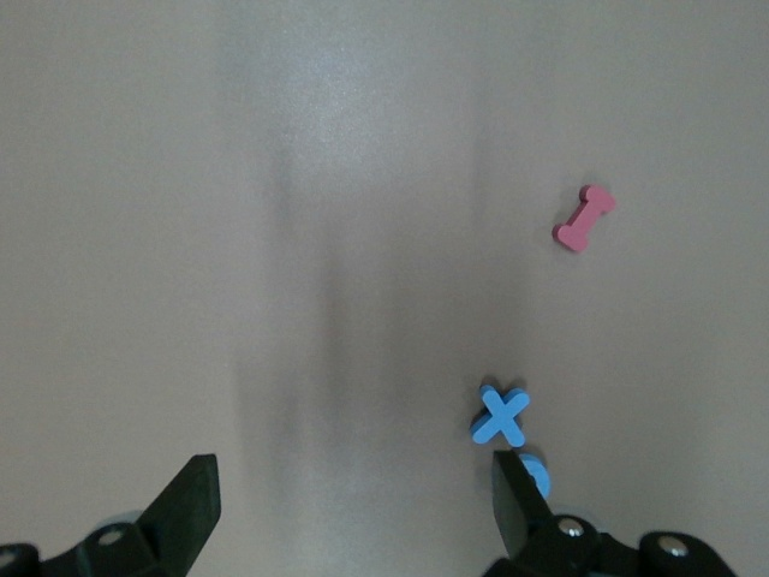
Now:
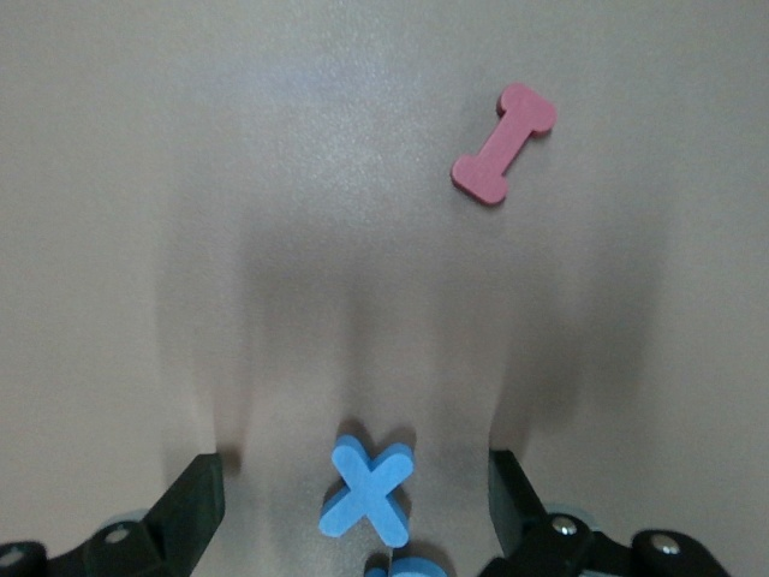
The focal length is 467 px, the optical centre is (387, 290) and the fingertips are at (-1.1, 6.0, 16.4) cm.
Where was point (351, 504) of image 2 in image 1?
[493, 423]
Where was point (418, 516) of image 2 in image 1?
[528, 429]
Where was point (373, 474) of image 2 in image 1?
[506, 406]
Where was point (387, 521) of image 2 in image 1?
[513, 432]
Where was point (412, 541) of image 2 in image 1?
[526, 444]
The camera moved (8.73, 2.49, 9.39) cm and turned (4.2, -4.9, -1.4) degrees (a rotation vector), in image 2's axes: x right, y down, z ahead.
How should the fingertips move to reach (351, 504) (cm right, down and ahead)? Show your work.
In image 1: (493, 423)
Lens distortion: small
Without the rotation = (493, 423) rotated by (-4.2, 4.9, 1.4) degrees = (535, 468)
Disparity in x = 535 − 351 = 184 px
Pixels from centre = 535 − 387 = 148 px
Depth = (focal length × move right − pixels from centre × move ahead) / disparity = (467 × 8.73 − 148 × 9.39) / 184 = (4076.91 − 1389.72) / 184 = 2687.19 / 184 = 14.6 cm
Right of the camera = (x − centre x) × depth / focal length = (351 − 387) × 14.6 / 467 = -1.1 cm
Down from the camera = (y − centre y) × depth / focal length = (504 − 290) × 14.6 / 467 = 6.7 cm
From the fingertips = (right, down, depth) − fingertips = (-1.1, 6.7, 14.6) − (-1.1, 6.0, 16.4) = (0.0, 0.7, -1.8) cm
If I closed now, would that point be between the fingertips? yes
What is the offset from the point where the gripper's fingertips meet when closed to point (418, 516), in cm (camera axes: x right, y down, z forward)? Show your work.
In image 1: (528, 429)
Lens distortion: small
Without the rotation = (528, 429) rotated by (-4.2, 4.9, 1.4) degrees = (573, 476)
Disparity in x = 573 − 418 = 155 px
Pixels from centre = 573 − 387 = 186 px
Depth = (focal length × move right − pixels from centre × move ahead) / disparity = (467 × 8.73 − 186 × 9.39) / 155 = (4076.91 − 1746.54) / 155 = 2330.37 / 155 = 15.0 cm
Right of the camera = (x − centre x) × depth / focal length = (418 − 387) × 15.0 / 467 = 1.0 cm
Down from the camera = (y − centre y) × depth / focal length = (516 − 290) × 15.0 / 467 = 7.3 cm
From the fingertips = (right, down, depth) − fingertips = (1.0, 7.3, 15.0) − (-1.1, 6.0, 16.4) = (2.1, 1.3, -1.4) cm
If I closed now, would that point be between the fingertips? maybe
